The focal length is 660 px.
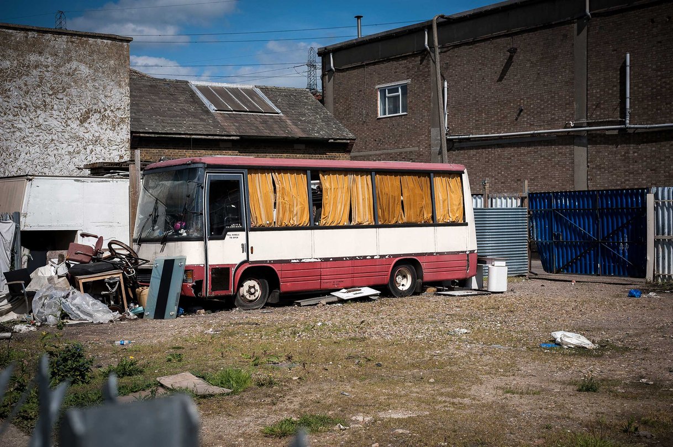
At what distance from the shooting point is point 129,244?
16.8m

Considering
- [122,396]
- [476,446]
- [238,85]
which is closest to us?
[476,446]

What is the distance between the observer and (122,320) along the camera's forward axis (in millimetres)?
11945

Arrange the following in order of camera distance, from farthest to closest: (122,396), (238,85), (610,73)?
(238,85) → (610,73) → (122,396)

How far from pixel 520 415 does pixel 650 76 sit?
1943cm

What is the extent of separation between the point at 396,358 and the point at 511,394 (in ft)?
6.76

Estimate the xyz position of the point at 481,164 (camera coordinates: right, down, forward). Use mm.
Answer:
(5861, -2378, 26641)

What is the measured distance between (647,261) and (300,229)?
358 inches

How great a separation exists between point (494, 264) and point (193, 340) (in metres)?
8.30

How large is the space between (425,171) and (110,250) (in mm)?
7459

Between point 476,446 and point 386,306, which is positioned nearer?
point 476,446

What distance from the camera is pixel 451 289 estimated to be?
16344mm

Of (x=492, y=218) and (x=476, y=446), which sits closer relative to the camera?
(x=476, y=446)

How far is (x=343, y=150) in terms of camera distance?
2662 centimetres

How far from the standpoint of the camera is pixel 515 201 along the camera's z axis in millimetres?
21469

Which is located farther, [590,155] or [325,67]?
[325,67]

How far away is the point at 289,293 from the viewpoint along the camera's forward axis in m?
13.9

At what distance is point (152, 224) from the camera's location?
13.4m

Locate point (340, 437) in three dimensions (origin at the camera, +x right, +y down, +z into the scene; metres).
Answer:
(0.03, 1.74, 5.35)

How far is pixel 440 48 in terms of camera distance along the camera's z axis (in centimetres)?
2794

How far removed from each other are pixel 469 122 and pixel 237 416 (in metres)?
22.8

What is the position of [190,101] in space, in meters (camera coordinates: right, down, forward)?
(-5.56, -4.64, 25.09)

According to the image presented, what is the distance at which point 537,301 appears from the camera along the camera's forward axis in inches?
544
